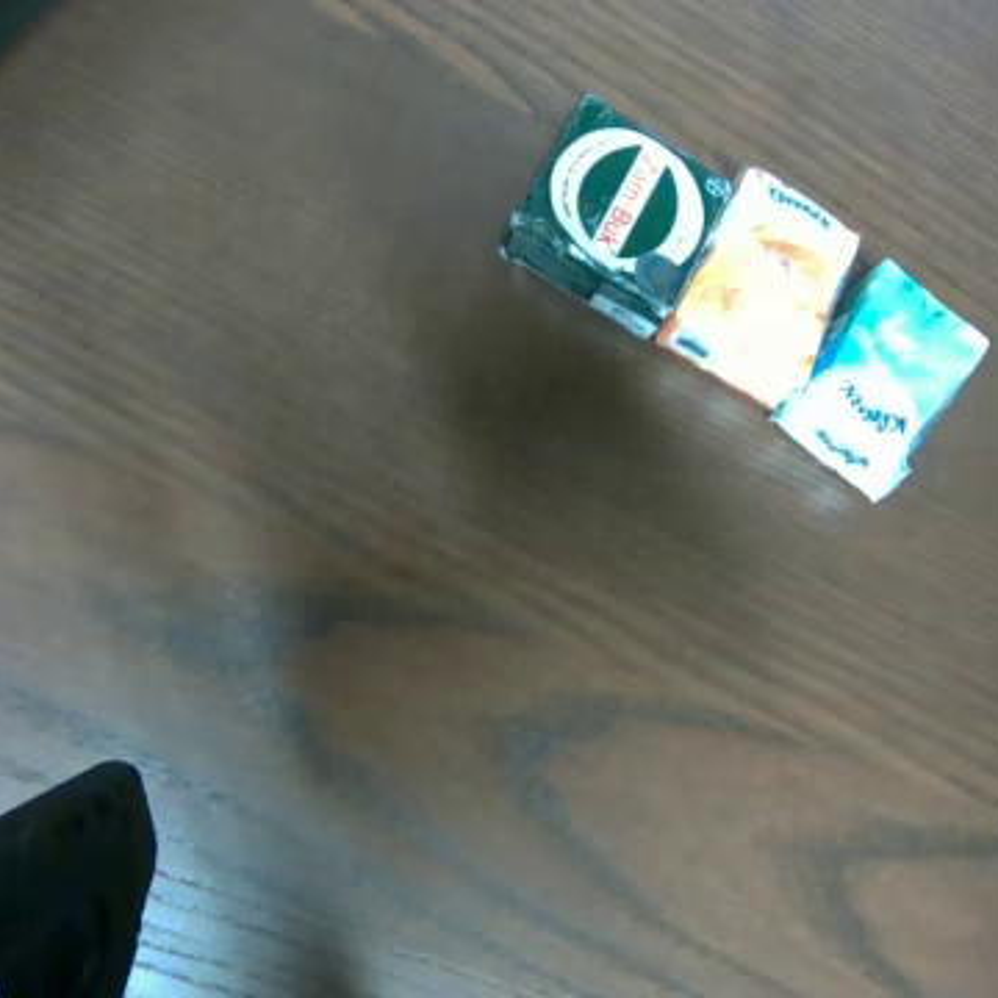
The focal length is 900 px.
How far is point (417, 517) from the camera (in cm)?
28.7
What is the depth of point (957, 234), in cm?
38.5
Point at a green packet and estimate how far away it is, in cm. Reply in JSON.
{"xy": [611, 223], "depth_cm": 30.5}
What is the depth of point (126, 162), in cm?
28.6
